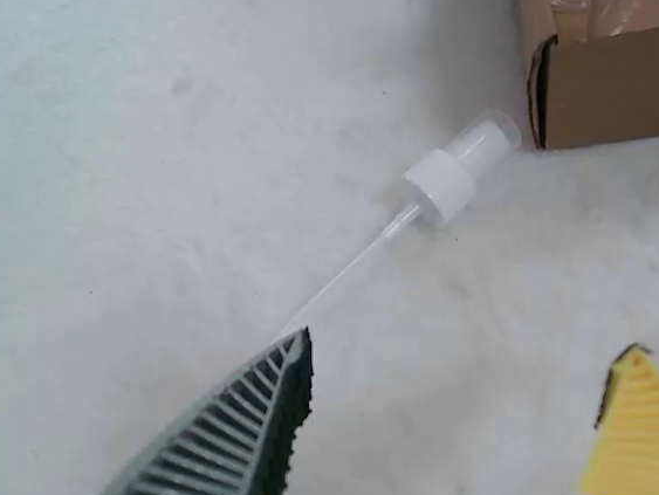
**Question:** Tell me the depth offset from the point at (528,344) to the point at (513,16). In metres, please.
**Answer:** roughly 0.057m

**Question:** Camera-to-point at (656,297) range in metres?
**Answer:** roughly 0.163m

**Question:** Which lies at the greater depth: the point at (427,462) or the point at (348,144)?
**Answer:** the point at (348,144)

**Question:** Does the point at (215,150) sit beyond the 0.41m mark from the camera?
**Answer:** no

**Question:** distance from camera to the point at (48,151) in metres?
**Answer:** roughly 0.275m

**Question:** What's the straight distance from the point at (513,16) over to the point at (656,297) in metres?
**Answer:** roughly 0.132m

